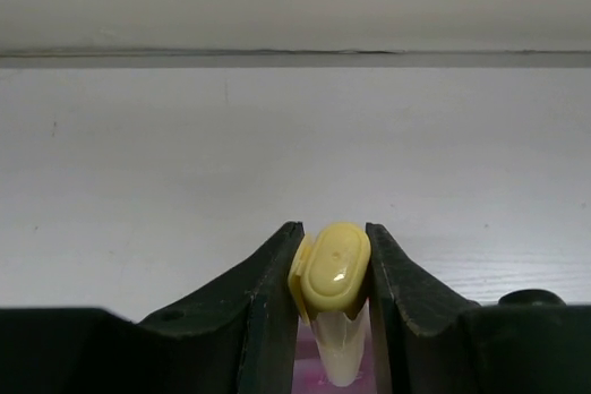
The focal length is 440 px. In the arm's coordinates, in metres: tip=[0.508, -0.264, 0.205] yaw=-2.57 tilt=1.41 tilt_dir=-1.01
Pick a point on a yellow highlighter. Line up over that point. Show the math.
Yellow highlighter: at (333, 279)
Spot straight below the gripper: (330, 335)
Error right in the picture ≈ 0.000 m
Error up in the picture ≈ -0.026 m (measured parallel to the ground, though from here the point appears above the landing spot)
Picture right, in the arm's axes = (cos(yaw), sin(yaw)) = (cos(-2.57), sin(-2.57)) = (-0.841, -0.541)
Picture up, in the arm's axes = (-sin(yaw), cos(yaw)) = (0.541, -0.841)
Move = error right × picture right + error up × picture up = 0.000 × (-0.841, -0.541) + (-0.026) × (0.541, -0.841) = (-0.014, 0.022) m
New position = tip + move = (0.508, -0.264) + (-0.014, 0.022) = (0.494, -0.242) m
Distance to move = √((-0.014)² + 0.022²) = 0.026 m
Lined up already (within 0.02 m)? 0.026 ≥ 0.02, so no
